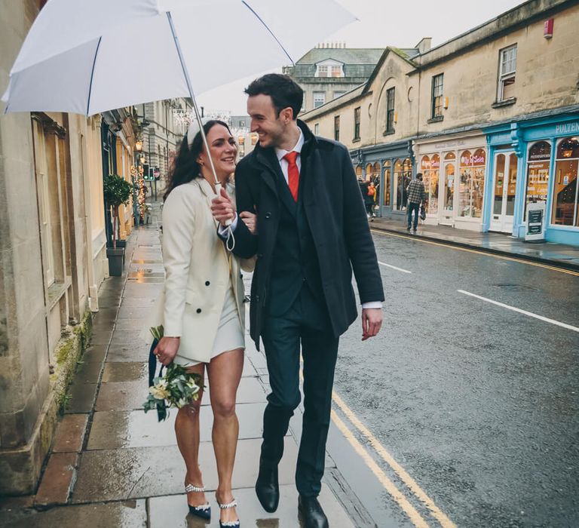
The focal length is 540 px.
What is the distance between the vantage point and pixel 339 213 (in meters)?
2.74

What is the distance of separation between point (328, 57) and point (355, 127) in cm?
2391

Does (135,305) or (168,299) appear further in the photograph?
(135,305)

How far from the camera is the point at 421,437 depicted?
12.7 feet

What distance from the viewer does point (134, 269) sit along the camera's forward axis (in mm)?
11219

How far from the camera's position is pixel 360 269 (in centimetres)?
282

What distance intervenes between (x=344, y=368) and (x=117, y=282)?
5.71 meters

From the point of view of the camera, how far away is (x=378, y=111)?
2852 centimetres

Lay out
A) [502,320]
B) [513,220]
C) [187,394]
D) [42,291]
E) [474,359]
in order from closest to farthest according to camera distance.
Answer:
[187,394]
[42,291]
[474,359]
[502,320]
[513,220]

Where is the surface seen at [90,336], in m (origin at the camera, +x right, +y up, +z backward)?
(-2.26, -0.82, -6.07)

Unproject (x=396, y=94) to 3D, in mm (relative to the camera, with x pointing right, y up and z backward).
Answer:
(5262, 8349, -26453)

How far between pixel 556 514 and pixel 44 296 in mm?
3474

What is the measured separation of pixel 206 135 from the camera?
271 cm

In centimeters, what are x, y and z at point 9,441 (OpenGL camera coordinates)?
(-154, -98, -295)

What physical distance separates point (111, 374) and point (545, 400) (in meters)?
3.81

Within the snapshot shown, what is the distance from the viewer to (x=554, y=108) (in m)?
15.5

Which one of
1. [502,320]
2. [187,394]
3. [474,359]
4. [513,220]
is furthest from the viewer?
[513,220]

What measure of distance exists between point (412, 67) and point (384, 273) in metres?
16.7

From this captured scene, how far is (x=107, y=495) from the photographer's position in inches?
118

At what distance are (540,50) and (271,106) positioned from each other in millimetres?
16653

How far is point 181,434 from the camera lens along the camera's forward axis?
279cm

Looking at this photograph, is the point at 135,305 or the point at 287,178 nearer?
the point at 287,178
